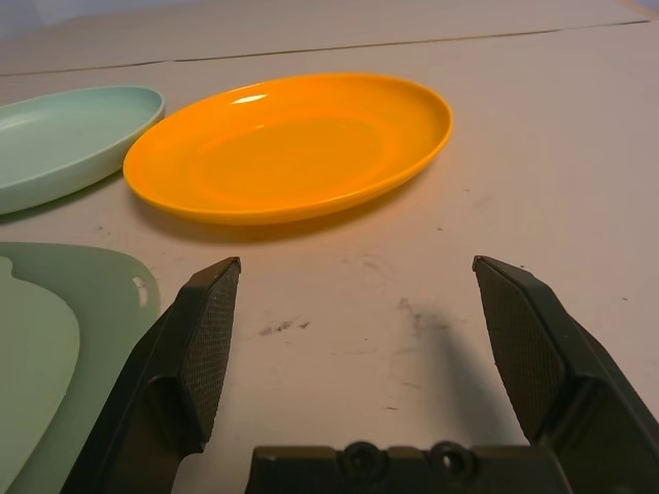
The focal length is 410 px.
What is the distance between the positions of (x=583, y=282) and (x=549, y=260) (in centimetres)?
1.5

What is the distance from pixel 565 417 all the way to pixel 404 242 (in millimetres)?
108

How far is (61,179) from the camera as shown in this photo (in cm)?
24.5

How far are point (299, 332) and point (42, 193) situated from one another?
199 millimetres

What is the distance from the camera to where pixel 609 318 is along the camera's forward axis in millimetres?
137

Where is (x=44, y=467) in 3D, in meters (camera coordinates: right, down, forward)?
(-0.080, 0.064, 0.115)

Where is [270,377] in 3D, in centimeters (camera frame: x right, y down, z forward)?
(-1.7, 4.3, 13.2)

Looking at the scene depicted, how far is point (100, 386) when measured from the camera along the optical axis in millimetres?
135

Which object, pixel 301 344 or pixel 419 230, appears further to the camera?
pixel 419 230

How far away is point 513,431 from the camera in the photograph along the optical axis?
11.2 centimetres

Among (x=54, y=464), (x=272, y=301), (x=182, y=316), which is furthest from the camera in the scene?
(x=272, y=301)

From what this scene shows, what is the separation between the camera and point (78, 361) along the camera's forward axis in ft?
0.469

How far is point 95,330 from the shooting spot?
15.3 cm

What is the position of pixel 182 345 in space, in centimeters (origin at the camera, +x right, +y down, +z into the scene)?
(-2.9, 2.1, 8.4)

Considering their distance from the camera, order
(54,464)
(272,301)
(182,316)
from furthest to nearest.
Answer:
1. (272,301)
2. (54,464)
3. (182,316)

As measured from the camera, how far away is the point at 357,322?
0.147m

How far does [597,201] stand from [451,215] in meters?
0.070

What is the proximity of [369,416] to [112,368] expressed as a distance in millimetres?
89

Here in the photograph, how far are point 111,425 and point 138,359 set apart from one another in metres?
0.015

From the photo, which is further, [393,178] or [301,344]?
[393,178]

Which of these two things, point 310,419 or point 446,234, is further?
point 446,234

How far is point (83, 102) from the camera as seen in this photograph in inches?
13.90

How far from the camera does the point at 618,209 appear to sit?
0.603 feet
